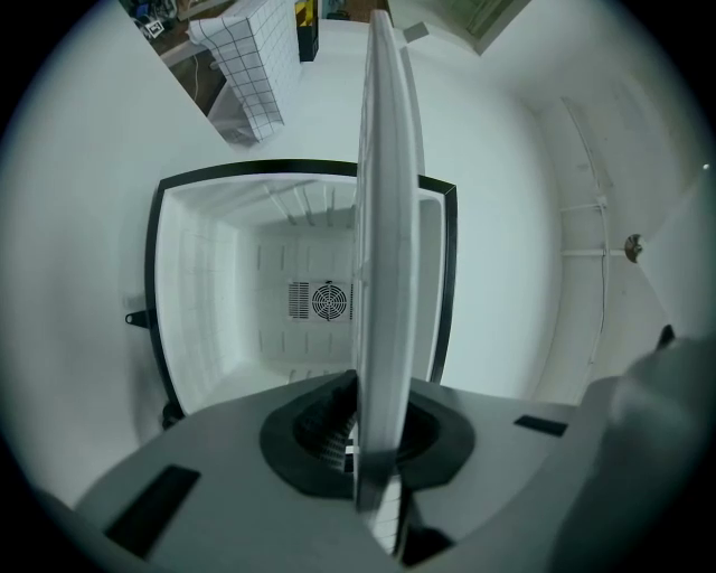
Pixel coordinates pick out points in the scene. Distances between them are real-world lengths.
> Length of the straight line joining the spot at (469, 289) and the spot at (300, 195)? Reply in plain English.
About 49.4 cm, straight-line.
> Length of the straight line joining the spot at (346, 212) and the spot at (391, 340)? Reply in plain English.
About 26.9 cm, straight-line.
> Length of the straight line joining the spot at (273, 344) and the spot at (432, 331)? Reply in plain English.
About 36.9 cm, straight-line.
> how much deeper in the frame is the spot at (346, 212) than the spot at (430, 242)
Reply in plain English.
I'd say 4.8 cm.
